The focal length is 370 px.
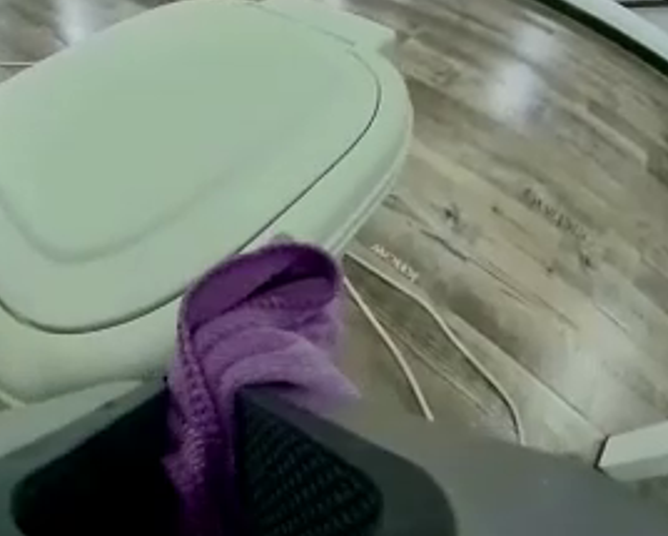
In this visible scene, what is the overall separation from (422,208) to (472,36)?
75.6 cm

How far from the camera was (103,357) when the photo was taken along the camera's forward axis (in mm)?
109

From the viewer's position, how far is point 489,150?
0.814m

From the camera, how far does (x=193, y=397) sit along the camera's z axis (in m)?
0.100

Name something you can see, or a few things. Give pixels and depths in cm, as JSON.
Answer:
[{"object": "bin", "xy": [170, 155], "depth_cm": 14.6}, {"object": "cloth", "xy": [220, 432], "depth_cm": 10.3}]

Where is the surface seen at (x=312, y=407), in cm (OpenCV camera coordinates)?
(-0.4, 3.6, 9.9)

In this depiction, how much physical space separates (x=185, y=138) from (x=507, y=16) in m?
1.526

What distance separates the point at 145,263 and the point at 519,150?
2.945ft

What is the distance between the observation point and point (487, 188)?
75.7 centimetres

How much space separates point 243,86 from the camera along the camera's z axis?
0.582 ft

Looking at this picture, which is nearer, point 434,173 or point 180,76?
point 180,76

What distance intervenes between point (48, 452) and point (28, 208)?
0.111 m

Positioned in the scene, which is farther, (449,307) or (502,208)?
(502,208)

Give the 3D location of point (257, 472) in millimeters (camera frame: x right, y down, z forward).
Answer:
(-18, 57, 100)

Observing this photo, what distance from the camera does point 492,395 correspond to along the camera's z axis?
22.36 inches

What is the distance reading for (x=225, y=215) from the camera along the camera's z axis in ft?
0.458

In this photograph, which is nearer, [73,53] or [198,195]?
[198,195]

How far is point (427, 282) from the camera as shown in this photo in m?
0.631
